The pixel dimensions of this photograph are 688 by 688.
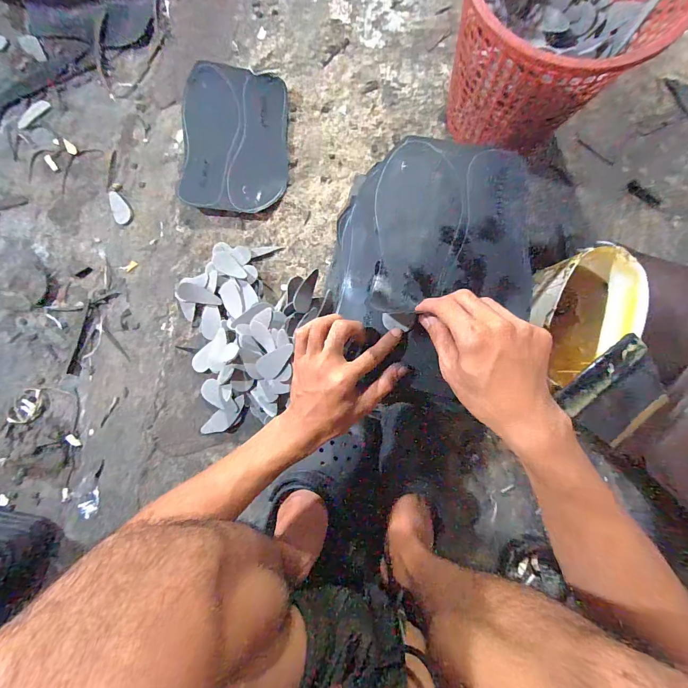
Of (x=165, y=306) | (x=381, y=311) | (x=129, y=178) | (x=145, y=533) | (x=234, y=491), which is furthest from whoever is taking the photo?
(x=129, y=178)

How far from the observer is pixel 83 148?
0.685m

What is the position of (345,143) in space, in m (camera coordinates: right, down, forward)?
(0.002, -0.369, 0.630)

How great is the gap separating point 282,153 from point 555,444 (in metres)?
0.625

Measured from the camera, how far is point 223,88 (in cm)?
59.7

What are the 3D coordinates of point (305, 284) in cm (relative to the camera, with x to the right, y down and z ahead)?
(-5.8, -9.0, 51.9)

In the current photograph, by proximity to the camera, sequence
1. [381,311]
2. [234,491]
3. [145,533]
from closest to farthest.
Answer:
[145,533]
[234,491]
[381,311]

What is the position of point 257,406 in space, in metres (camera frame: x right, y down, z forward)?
(-0.136, 0.098, 0.538)

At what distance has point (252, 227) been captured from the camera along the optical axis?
24.21 inches

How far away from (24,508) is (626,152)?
122.0 cm

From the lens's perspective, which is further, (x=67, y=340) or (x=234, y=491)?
(x=67, y=340)

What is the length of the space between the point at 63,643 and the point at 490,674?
0.746 ft

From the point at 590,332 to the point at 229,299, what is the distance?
0.570 metres

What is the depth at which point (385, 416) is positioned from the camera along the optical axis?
53.4 centimetres

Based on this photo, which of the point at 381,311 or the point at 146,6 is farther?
the point at 146,6

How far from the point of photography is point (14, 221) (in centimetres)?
67.2

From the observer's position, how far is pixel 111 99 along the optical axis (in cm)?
70.5

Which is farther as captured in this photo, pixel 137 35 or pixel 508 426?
pixel 137 35

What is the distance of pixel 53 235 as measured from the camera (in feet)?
2.250

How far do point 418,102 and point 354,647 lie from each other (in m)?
0.787

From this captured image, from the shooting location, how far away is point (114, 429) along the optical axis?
592mm

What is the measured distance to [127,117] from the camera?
27.36 inches

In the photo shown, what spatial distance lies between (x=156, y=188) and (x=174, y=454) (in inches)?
19.24
